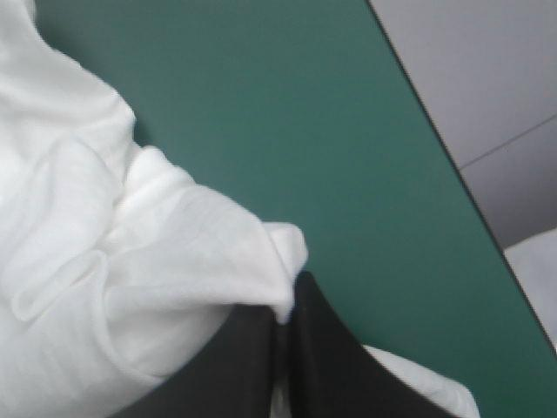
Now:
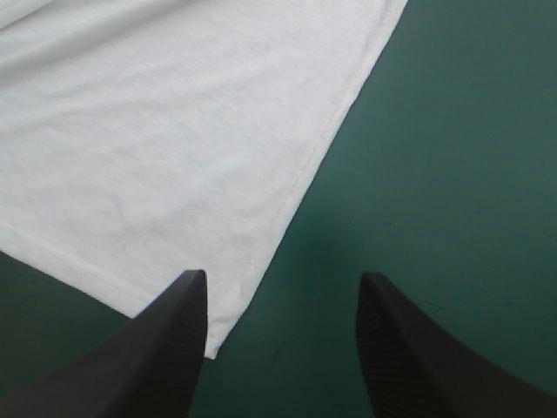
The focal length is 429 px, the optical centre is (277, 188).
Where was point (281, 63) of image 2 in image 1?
out of view
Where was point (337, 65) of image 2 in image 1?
out of view
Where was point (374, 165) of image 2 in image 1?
out of view
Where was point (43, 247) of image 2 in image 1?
out of view
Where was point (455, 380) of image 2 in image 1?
on the gripper
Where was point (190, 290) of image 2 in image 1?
on the gripper
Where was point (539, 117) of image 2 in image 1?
out of view
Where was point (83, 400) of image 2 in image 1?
on the gripper
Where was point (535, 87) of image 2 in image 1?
out of view
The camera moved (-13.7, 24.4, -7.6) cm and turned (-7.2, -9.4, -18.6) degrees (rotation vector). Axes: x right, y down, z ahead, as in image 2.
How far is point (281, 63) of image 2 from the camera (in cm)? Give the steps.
Match in image 1: out of view, so can't triangulate
Estimated depth ≈ 30.1 cm
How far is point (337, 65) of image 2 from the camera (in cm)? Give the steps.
Match in image 1: out of view, so can't triangulate
Estimated depth ≈ 29.8 cm
